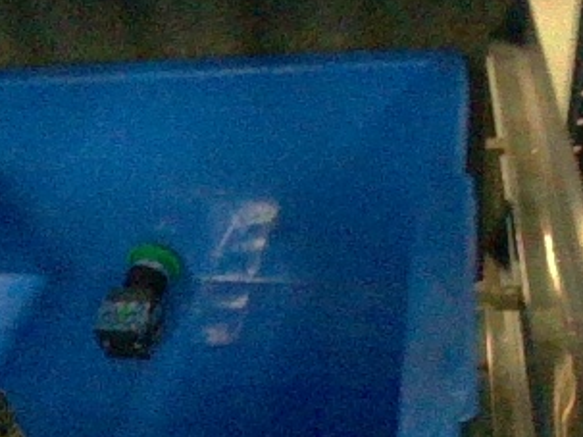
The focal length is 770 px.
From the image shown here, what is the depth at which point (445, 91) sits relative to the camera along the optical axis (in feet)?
1.315

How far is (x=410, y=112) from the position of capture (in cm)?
42.9

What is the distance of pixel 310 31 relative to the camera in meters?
0.433

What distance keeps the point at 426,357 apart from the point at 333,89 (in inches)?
8.05

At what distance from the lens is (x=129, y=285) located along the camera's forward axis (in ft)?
1.694

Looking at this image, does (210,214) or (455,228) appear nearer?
(455,228)

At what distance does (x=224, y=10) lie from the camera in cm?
43.5

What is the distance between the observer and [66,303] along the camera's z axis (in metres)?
0.550

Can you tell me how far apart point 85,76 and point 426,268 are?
257 mm

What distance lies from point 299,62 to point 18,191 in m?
0.227

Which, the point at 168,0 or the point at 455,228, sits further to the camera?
the point at 168,0

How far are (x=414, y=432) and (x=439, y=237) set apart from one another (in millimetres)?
95

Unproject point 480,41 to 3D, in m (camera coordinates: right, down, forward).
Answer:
(0.100, -0.094, 0.420)

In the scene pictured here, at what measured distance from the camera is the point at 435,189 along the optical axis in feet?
1.101

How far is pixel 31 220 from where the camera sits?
0.545m

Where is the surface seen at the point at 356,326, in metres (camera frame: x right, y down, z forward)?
(0.041, 0.069, 0.494)

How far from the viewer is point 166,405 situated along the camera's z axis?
470mm

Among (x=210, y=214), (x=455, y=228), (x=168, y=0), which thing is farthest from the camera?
(x=210, y=214)

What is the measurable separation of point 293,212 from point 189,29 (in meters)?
0.130

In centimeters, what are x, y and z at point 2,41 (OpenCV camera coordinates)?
(-17.8, -10.9, 47.5)

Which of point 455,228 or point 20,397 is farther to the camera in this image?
point 20,397

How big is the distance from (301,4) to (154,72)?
0.305ft

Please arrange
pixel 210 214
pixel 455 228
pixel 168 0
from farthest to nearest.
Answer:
pixel 210 214, pixel 168 0, pixel 455 228
